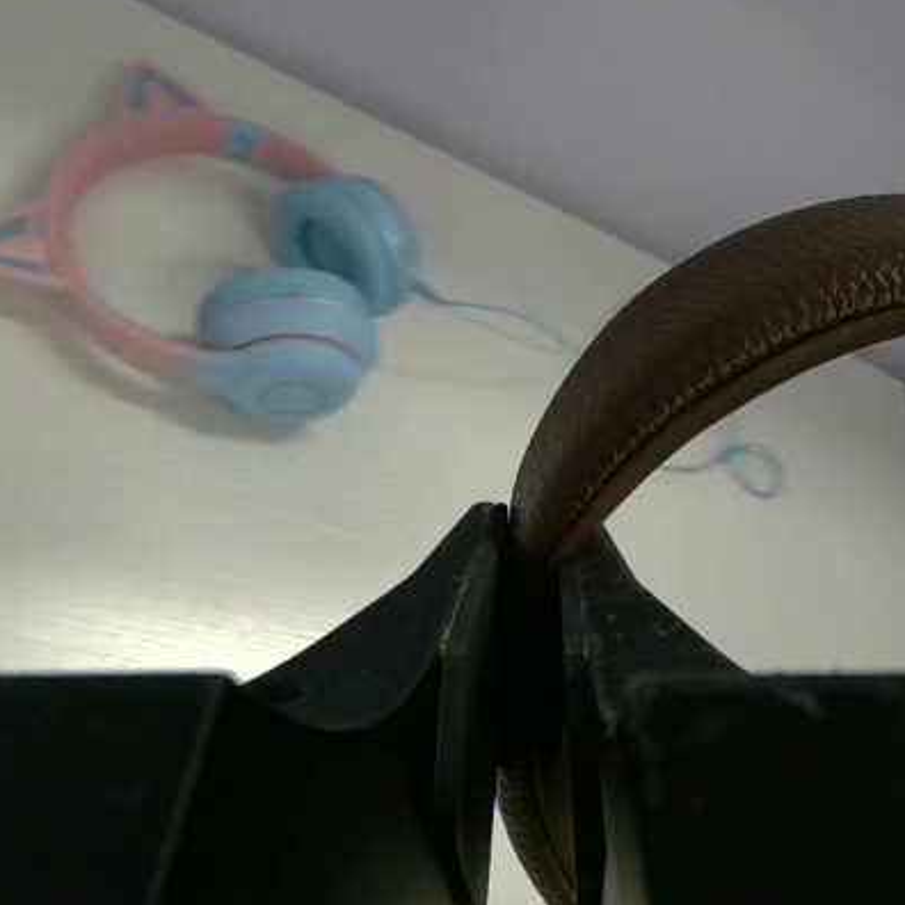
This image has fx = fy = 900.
### Does the width of the headphones at (x=284, y=346) exceed 7 cm? (Y/N)
Y

### If you measured from the camera, would the headphones at (x=284, y=346) or the brown headband at (x=823, y=282) be closer?
the brown headband

